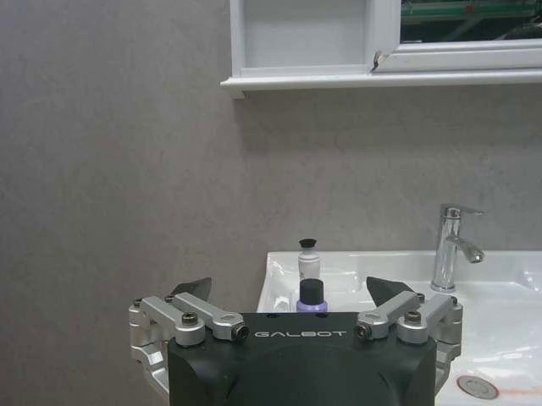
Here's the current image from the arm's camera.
> Need depth of the spot at pixel (243, 221) from the camera.
82.0 centimeters.
> Which is closer to where the photo was taken from, the spot at pixel (456, 381) or the spot at pixel (42, 231)?
The spot at pixel (456, 381).
> Distance of the spot at pixel (447, 113) from the lens?
75.1 centimeters.
> The spot at pixel (96, 336) is how far from the camera?
89.5 centimeters.
> I need to know which of the spot at pixel (483, 121) and the spot at pixel (99, 304) is farther from the camera.
The spot at pixel (99, 304).
> how far away is the spot at pixel (42, 231) from the spot at pixel (447, 113)
103.4 centimeters.
